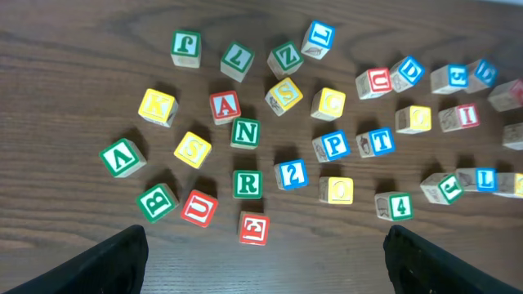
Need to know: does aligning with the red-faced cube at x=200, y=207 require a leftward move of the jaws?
yes
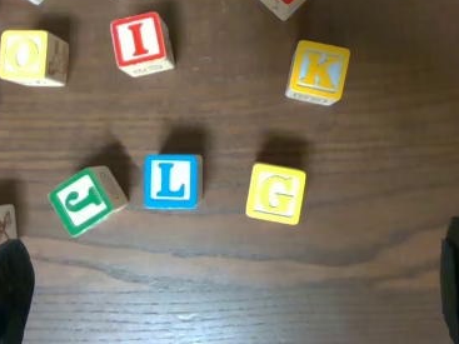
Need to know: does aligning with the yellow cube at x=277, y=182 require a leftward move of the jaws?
no
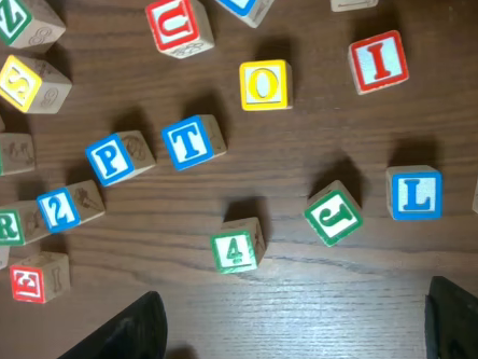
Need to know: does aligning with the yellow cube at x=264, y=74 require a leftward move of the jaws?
yes
